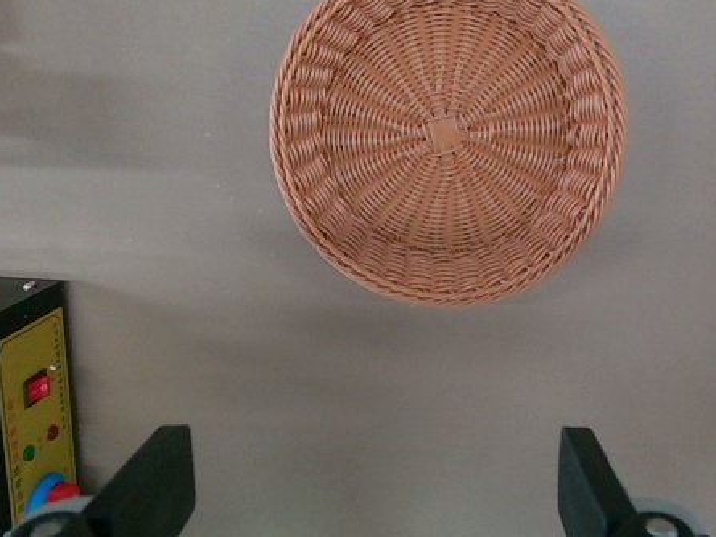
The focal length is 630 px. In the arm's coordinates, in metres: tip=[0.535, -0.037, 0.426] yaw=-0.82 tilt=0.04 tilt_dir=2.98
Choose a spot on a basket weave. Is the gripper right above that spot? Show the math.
Basket weave: at (449, 114)
Where the gripper would land: (426, 207)
Offset right in the image ≈ 0.022 m
Offset up in the image ≈ 0.082 m
Image right, in the arm's axes = (cos(yaw), sin(yaw)) = (cos(-0.82), sin(-0.82)) = (0.682, -0.731)
Image up, in the arm's axes = (-sin(yaw), cos(yaw)) = (0.731, 0.682)
Move = offset right × image right + offset up × image up = 0.022 × (0.682, -0.731) + 0.082 × (0.731, 0.682) = (0.075, 0.040) m
Goal = tip + move = (0.535, -0.037) + (0.075, 0.040) = (0.610, 0.003) m
Length of the move = √(0.075² + 0.040²) = 0.085 m
Lined up (within 0.02 m)? 0.085 ≥ 0.02, so no
